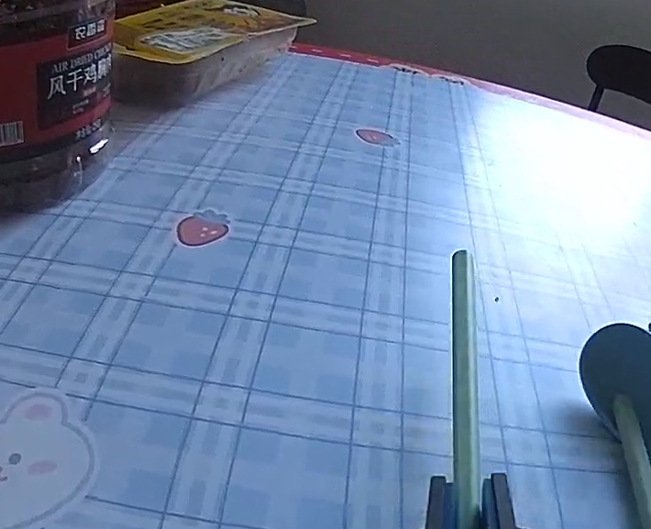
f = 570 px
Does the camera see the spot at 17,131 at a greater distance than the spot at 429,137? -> No.
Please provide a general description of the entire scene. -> A table with a patterned covering holds a jar with a red and black label and a clear container with a yellow top toward the upper left. A slender green stick stands between the dark gripper jaws at the bottom, and a dark rounded object with a green handle is at the right edge. Bright light reflects off the far right of the table, and part of a dark chair is visible beyond it.
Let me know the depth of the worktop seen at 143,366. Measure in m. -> About 0.186 m.
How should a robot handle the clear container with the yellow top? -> It should grip the container gently by its sides and keep it level, so that the thin-looking walls are not crushed.
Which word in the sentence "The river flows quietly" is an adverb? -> The adverb is "quietly", as it describes how the river flows.
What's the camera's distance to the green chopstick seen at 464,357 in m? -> About 0.145 m.
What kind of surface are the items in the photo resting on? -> The items are resting on a table with a blue and white checked covering decorated with cartoon pictures.
